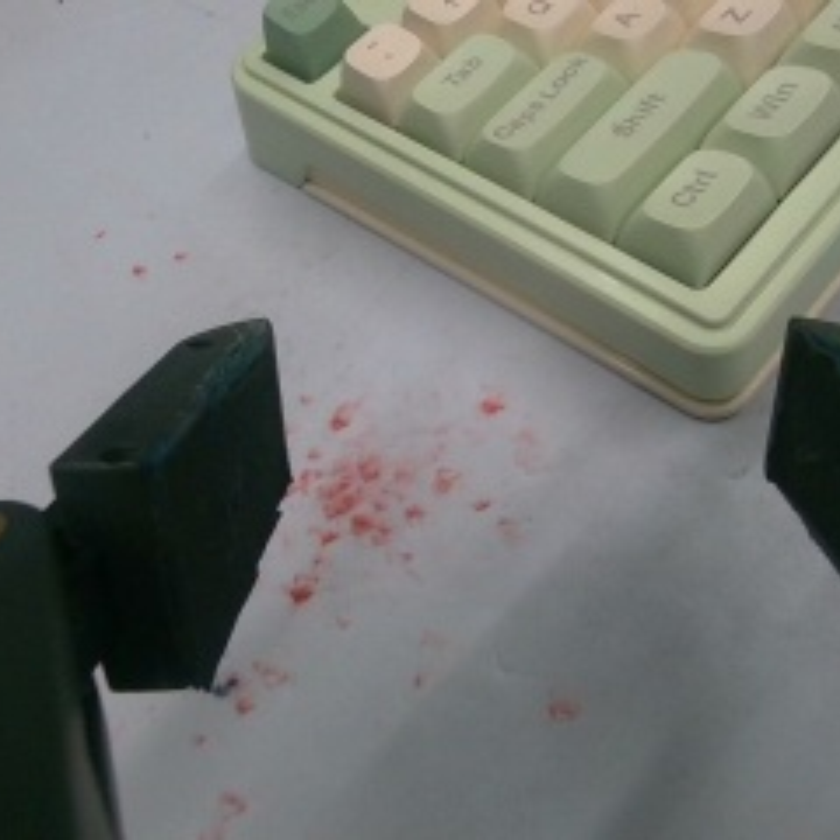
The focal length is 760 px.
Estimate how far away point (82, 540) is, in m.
0.074
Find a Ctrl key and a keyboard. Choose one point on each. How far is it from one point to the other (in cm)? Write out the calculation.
Ctrl key: pixel (708, 204), depth ≈ 12.3 cm
Keyboard: pixel (645, 162), depth ≈ 13.2 cm
Gap across the image ≈ 1.3 cm
Depth gap = 13.2 - 12.3 = 0.9 cm
Straight-line distance = sqrt(gap across the image^2 + depth gap^2) = sqrt(1.3^2 + 0.9^2) = 1.6 cm
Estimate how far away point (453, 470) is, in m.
0.144
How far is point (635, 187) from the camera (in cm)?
13.2
